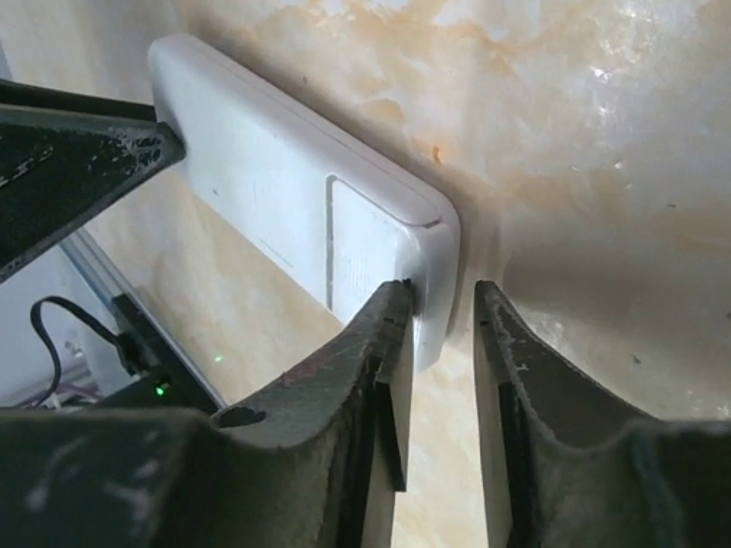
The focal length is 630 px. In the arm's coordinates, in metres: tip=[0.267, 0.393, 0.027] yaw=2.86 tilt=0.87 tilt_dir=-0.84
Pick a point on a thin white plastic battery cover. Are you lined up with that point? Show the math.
Thin white plastic battery cover: pixel (352, 224)
Going straight down, the gripper lands at: (442, 291)
Offset right in the image ≈ -0.026 m
Offset up in the image ≈ 0.011 m
Image right, in the arm's axes = (cos(yaw), sin(yaw)) = (cos(2.86), sin(2.86)) = (-0.961, 0.278)
Image up, in the arm's axes = (-sin(yaw), cos(yaw)) = (-0.278, -0.961)
Move = offset right × image right + offset up × image up = -0.026 × (-0.961, 0.278) + 0.011 × (-0.278, -0.961) = (0.022, -0.018) m
Target = tip + move = (0.267, 0.393) + (0.022, -0.018) = (0.289, 0.375) m
Distance to move = √(0.022² + (-0.018)²) = 0.028 m
Lined up (within 0.02 m)? 0.028 ≥ 0.02, so no
